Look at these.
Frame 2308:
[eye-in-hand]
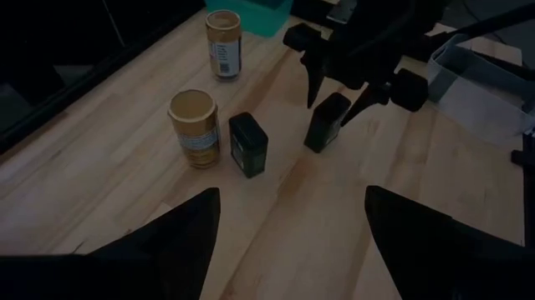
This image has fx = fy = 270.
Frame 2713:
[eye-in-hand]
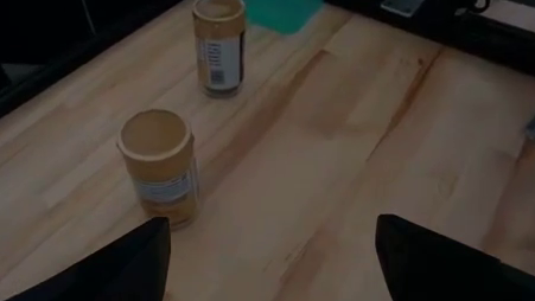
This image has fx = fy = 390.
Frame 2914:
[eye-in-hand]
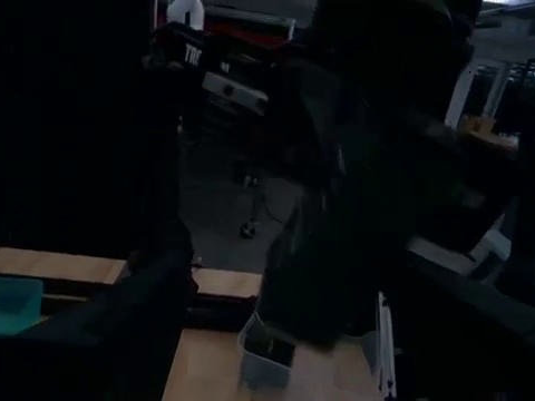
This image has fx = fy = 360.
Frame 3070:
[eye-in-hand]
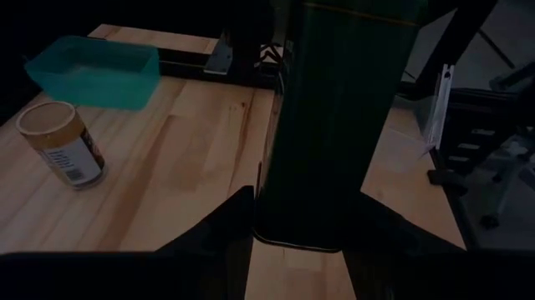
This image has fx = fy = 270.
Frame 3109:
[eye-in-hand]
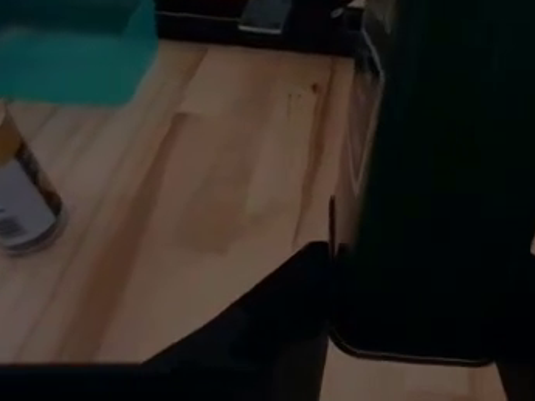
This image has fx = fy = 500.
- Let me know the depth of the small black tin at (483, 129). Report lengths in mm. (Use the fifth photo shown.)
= 69
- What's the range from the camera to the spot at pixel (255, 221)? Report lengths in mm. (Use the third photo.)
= 2625
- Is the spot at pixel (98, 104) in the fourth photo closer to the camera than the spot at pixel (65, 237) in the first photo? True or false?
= False
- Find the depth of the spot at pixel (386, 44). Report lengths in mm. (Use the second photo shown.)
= 586
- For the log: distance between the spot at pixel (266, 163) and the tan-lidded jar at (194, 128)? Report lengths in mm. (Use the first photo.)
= 140
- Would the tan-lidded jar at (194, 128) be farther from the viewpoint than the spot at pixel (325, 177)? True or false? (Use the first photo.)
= False
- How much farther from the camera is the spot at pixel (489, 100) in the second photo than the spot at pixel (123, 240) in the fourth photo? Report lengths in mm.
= 183
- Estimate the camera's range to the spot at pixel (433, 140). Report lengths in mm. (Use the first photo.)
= 472
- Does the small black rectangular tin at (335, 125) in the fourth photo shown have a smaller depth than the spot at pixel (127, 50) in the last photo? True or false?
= True
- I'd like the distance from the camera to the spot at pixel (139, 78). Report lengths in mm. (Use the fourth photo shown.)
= 465
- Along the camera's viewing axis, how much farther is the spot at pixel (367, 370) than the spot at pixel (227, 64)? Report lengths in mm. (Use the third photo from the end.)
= 355
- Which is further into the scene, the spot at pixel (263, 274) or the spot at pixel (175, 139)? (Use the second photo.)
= spot at pixel (263, 274)
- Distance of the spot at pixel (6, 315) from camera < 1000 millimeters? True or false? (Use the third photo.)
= True
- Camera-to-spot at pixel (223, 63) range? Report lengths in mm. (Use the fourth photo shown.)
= 576
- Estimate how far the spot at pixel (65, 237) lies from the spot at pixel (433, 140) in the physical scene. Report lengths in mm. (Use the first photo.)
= 581
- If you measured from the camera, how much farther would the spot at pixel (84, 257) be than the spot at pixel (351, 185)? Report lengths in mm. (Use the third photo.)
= 585
